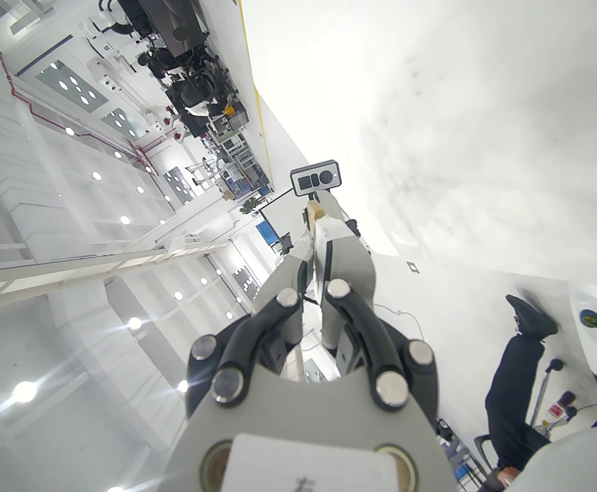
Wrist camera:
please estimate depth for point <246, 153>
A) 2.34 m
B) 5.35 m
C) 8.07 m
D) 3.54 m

B

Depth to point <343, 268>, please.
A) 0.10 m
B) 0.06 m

A

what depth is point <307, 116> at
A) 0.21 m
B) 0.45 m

B

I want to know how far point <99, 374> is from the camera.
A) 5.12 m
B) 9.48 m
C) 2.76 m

C

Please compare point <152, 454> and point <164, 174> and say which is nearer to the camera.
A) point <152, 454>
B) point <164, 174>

A

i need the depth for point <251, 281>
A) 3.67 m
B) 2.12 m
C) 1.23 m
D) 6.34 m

D

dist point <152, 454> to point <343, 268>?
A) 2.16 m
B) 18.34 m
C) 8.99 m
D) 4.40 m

D

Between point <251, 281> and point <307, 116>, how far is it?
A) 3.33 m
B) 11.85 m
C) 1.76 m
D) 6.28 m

D

